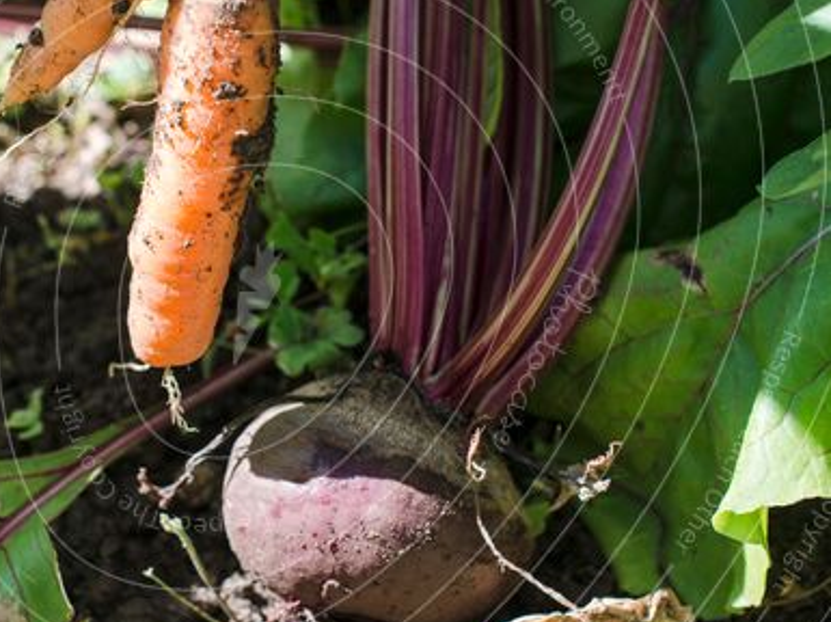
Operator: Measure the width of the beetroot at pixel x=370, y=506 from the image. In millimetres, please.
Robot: 89 millimetres
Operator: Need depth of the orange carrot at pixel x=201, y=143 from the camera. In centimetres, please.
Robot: 73 centimetres
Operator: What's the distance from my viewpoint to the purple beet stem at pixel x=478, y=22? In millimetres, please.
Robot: 776 millimetres
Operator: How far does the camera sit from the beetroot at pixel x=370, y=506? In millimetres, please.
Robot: 725 millimetres
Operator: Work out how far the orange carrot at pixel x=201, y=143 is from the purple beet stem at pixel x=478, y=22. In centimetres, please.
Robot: 10 centimetres
